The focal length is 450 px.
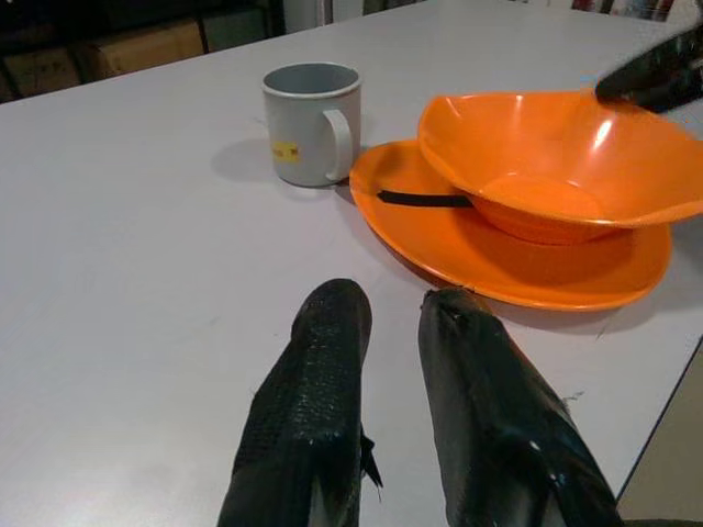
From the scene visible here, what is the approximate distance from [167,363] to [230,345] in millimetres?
34

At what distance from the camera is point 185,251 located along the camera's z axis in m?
0.313

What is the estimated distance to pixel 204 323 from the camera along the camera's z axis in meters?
0.262

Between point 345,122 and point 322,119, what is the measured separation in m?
0.019

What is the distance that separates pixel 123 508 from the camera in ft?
0.614

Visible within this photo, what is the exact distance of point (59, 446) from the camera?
208 mm

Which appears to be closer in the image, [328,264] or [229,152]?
[328,264]

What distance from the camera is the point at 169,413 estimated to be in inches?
8.64

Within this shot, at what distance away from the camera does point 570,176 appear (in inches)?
14.01

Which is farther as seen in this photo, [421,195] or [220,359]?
[421,195]

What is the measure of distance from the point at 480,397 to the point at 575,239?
26.4cm

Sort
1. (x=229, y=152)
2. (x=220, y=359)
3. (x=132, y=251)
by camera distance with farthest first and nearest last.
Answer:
(x=229, y=152), (x=132, y=251), (x=220, y=359)

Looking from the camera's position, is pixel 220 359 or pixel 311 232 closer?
pixel 220 359

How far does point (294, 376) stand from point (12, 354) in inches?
10.32

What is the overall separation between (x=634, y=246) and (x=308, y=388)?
303 millimetres

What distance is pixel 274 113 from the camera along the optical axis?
0.343 m

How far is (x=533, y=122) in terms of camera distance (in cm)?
36.4

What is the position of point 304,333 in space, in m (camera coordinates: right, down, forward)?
(-0.009, 0.011, 0.074)

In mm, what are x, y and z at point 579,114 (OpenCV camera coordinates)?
(175, -119, 349)

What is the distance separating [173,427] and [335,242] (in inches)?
6.31

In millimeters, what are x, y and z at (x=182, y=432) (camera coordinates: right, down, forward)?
(-83, 79, 212)

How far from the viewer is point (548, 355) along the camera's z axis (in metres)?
0.248

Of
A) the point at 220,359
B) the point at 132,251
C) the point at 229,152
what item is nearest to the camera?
the point at 220,359
